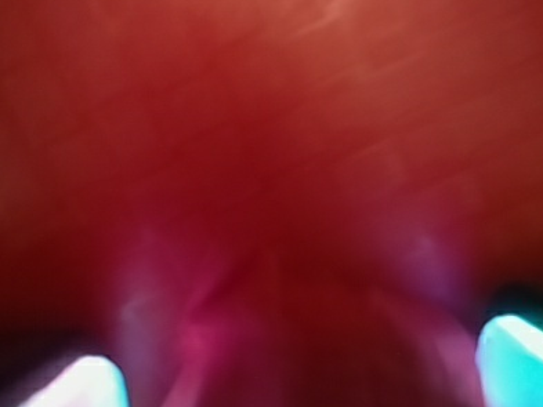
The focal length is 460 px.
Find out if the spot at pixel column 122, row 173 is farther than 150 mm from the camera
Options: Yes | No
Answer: No
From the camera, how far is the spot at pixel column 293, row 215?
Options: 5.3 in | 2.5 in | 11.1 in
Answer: 2.5 in
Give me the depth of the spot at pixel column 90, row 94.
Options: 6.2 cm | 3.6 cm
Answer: 6.2 cm
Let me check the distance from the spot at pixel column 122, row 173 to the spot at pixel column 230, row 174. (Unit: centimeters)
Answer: 1.5 cm.
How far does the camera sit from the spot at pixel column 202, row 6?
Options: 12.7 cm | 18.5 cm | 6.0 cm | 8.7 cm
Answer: 6.0 cm
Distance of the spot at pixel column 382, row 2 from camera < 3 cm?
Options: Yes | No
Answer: No
